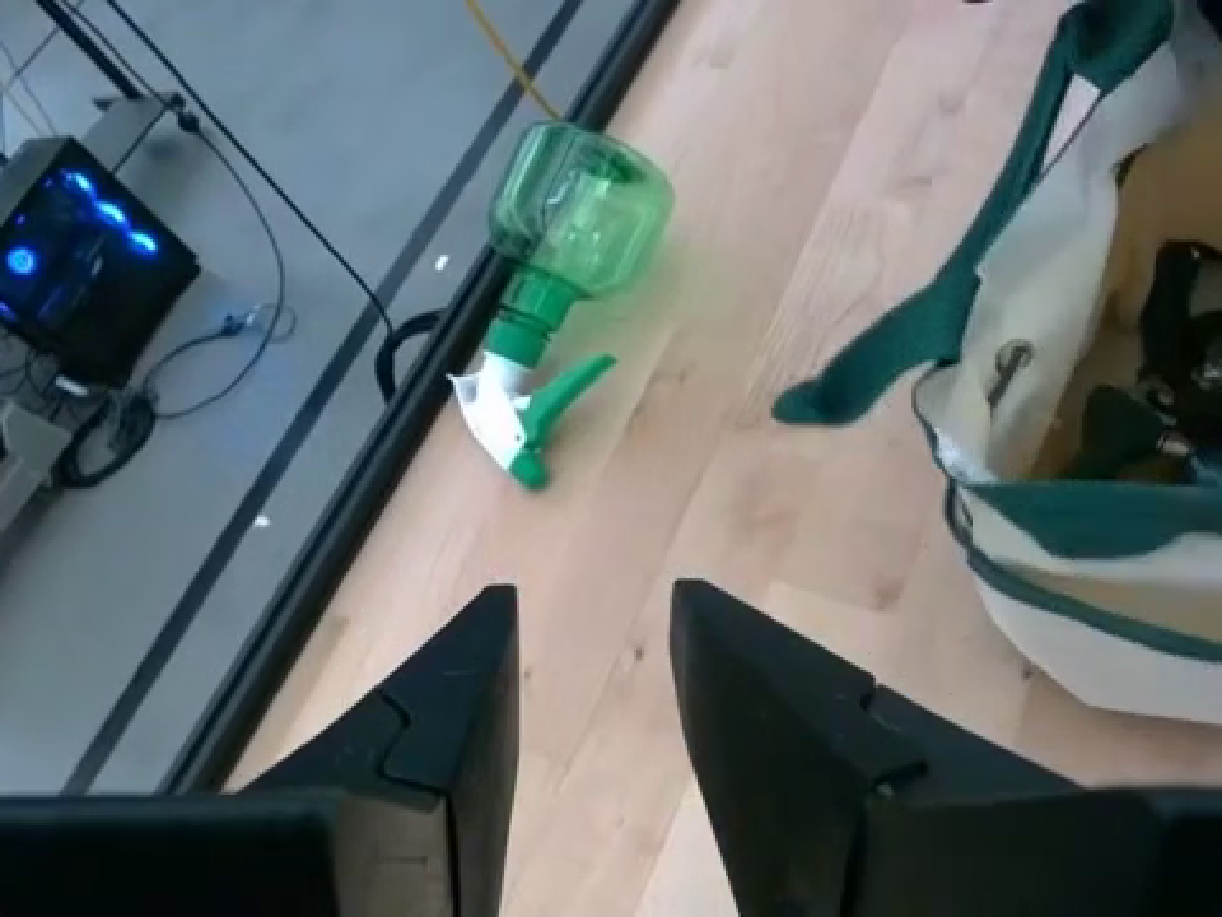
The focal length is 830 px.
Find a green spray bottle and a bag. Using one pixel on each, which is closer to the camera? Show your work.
Green spray bottle: pixel (586, 194), depth ≈ 40.1 cm
Bag: pixel (1146, 576), depth ≈ 20.3 cm
Depths: 20.3 < 40.1
Closer: bag
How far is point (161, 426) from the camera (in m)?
2.11
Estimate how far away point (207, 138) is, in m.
2.89
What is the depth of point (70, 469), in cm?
215.5
